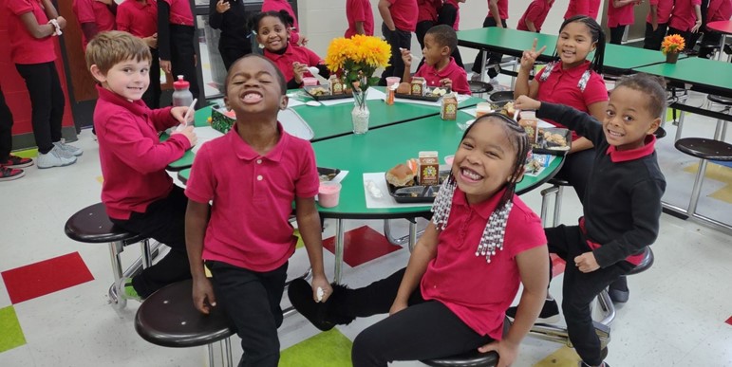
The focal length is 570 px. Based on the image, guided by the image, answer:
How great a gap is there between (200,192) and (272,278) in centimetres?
36

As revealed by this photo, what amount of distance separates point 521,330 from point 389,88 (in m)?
1.80

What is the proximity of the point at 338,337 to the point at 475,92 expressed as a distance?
2700 mm

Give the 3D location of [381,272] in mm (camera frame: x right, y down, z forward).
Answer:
(79, 462, 2949)

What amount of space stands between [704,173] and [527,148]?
2919 millimetres

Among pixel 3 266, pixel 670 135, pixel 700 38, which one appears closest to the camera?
pixel 3 266

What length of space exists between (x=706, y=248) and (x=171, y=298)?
2926mm

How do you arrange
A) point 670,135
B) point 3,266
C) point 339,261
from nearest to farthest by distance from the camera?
1. point 339,261
2. point 3,266
3. point 670,135

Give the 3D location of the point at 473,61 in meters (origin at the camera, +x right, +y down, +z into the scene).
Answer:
(1.39, -1.59, 7.39)

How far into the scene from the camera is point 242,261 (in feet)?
5.85

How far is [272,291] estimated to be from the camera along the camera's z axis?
1.85 meters

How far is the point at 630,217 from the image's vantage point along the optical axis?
6.43 ft

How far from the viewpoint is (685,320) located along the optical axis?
2.59 m

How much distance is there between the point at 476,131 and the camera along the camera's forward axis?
155cm

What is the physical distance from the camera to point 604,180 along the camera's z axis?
79.0 inches

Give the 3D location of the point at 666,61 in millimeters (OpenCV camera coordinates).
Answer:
(2191, -894, 4164)

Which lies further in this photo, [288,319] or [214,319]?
[288,319]

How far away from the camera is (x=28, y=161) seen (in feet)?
13.8

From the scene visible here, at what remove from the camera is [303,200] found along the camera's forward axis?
71.1 inches

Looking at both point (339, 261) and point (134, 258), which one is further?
point (134, 258)

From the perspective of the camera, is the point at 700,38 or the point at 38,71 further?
the point at 700,38

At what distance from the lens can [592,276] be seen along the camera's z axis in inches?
79.3

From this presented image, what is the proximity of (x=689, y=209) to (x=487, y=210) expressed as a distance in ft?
8.50
